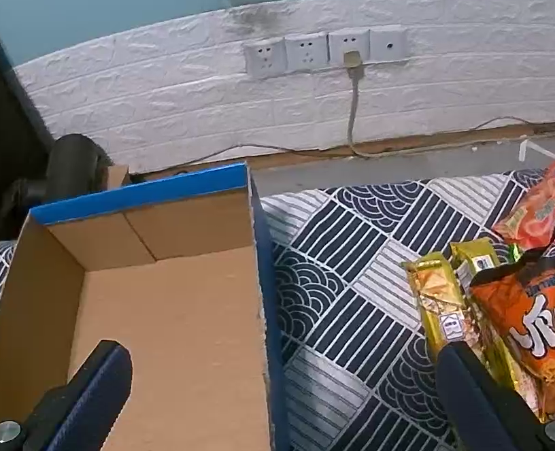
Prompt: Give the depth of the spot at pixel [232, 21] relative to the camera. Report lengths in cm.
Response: 72.8 centimetres.

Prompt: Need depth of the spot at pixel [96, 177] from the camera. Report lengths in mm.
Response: 887 millimetres.

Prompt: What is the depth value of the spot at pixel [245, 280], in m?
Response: 0.395 metres.

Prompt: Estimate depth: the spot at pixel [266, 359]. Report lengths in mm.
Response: 228 millimetres.

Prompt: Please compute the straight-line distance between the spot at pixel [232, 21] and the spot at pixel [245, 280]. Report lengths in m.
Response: 0.555 metres.

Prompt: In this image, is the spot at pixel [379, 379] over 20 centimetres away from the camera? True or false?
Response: True.

